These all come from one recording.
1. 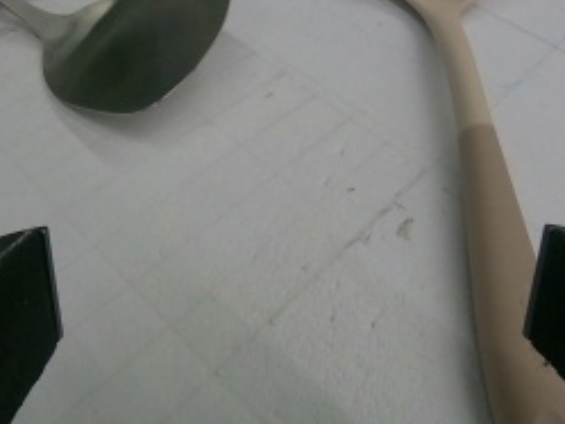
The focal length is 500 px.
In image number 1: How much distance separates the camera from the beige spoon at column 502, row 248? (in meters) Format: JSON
{"value_m": 0.168}

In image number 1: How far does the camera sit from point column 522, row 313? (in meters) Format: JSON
{"value_m": 0.154}

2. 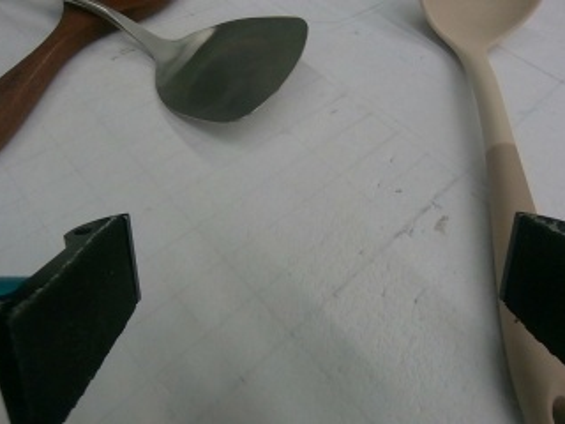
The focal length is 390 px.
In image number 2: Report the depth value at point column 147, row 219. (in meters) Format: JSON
{"value_m": 0.163}

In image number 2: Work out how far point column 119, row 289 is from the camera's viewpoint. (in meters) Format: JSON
{"value_m": 0.085}

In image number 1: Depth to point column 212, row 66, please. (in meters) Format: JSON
{"value_m": 0.227}

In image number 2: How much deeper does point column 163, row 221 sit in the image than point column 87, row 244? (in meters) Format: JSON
{"value_m": 0.090}

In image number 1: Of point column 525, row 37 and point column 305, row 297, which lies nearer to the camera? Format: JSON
{"value": "point column 305, row 297"}

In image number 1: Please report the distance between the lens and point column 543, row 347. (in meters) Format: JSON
{"value_m": 0.091}

